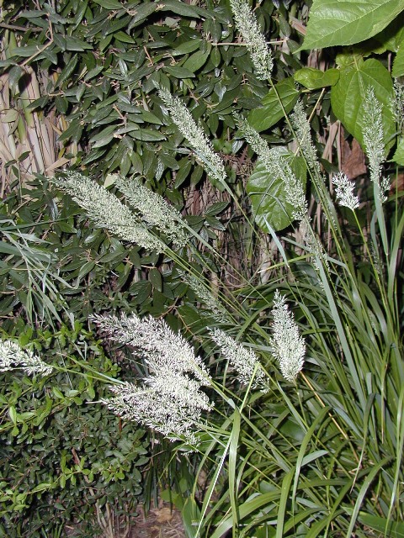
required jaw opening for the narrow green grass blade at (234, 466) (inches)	0.4
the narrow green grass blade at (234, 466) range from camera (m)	1.208
